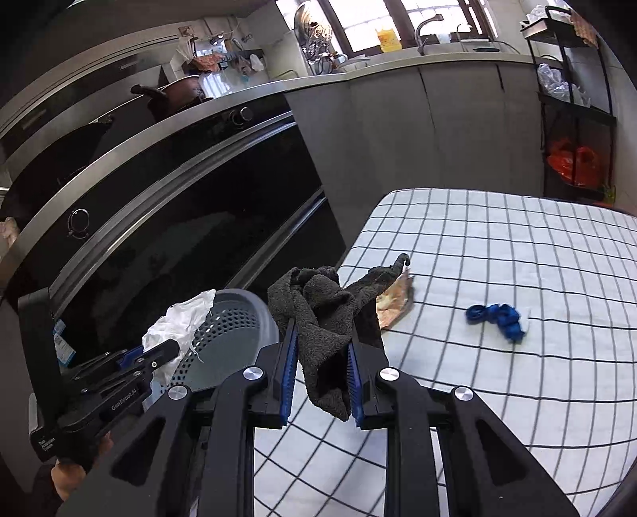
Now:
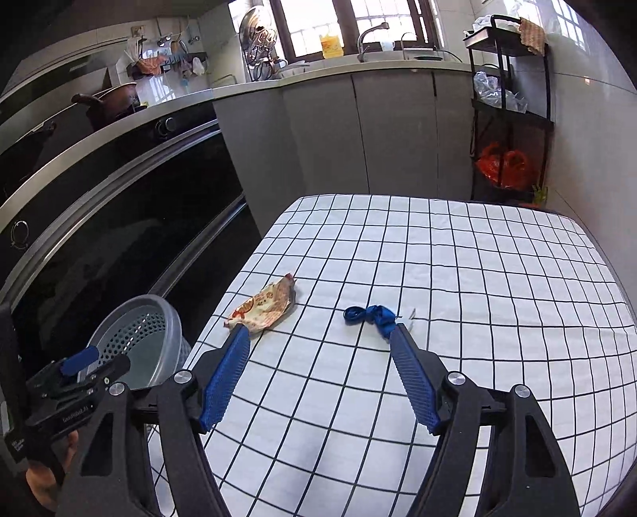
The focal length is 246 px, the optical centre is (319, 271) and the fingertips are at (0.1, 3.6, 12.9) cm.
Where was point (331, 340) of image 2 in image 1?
[455, 341]
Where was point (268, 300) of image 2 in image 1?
[383, 298]
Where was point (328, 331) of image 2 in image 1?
[450, 331]
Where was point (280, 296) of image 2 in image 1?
[400, 293]
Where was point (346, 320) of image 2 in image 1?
[468, 319]
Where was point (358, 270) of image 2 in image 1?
[470, 267]
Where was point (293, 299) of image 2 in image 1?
[410, 296]
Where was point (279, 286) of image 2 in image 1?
[399, 283]
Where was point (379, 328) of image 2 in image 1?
[501, 328]
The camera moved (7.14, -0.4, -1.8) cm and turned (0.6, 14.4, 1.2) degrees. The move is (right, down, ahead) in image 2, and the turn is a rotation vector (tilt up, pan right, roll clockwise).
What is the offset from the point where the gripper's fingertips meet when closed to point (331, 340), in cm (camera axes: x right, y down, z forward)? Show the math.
In image 1: (455, 341)
Lens distortion: too large to triangulate
Estimated depth: about 27.0 cm
Right of the camera: about 1.4 cm
Down from the camera: about 7.8 cm
From the fingertips = (right, down, depth) - fingertips = (1.4, 7.8, 27.0) - (0.1, 3.6, 12.9) = (1.3, 4.2, 14.1) cm
Between the fingers? no
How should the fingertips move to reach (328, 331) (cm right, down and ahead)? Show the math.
In image 1: (450, 331)
Lens distortion: too large to triangulate
Estimated depth: about 28.0 cm
Right of the camera = (x - centre x) * depth / focal length = (328 - 319) * 28.0 / 246 = 1.0 cm
Down from the camera = (y - centre y) * depth / focal length = (331 - 271) * 28.0 / 246 = 6.8 cm
From the fingertips = (right, down, depth) - fingertips = (1.0, 6.8, 28.0) - (0.1, 3.6, 12.9) = (0.9, 3.2, 15.1) cm
Between the fingers? no
